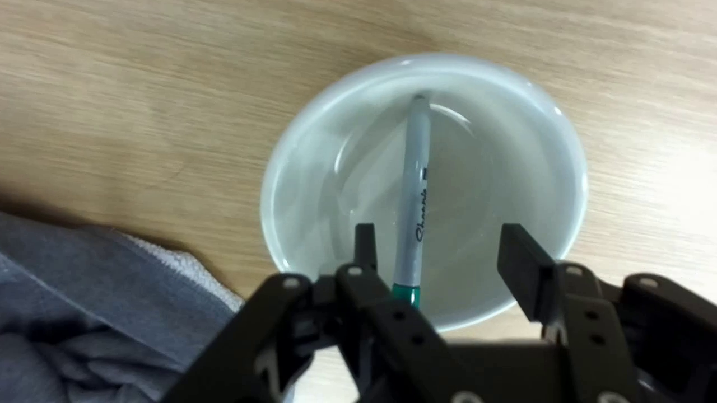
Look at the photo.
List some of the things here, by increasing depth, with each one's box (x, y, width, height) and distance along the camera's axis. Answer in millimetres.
white bowl: [260, 54, 328, 277]; 192 mm
gray cloth: [0, 213, 233, 190]; 252 mm

